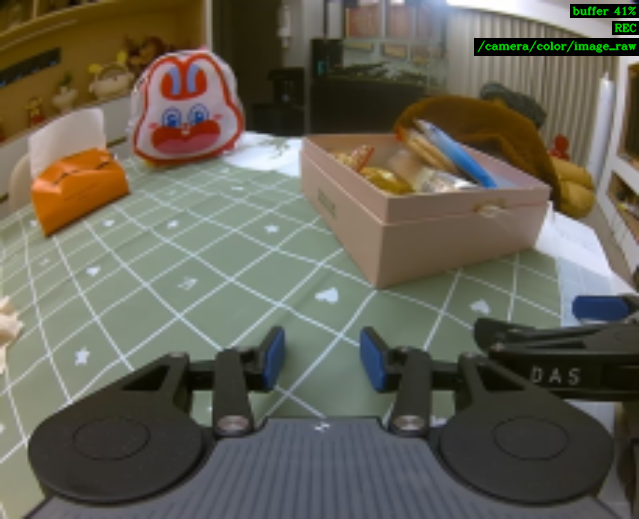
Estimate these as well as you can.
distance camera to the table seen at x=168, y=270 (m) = 0.220
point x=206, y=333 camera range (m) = 0.171
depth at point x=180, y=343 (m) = 0.163
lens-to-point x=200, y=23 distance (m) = 0.992
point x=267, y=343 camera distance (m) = 0.119
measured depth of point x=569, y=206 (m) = 1.276
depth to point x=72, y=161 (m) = 0.296
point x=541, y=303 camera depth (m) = 0.185
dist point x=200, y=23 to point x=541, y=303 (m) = 1.610
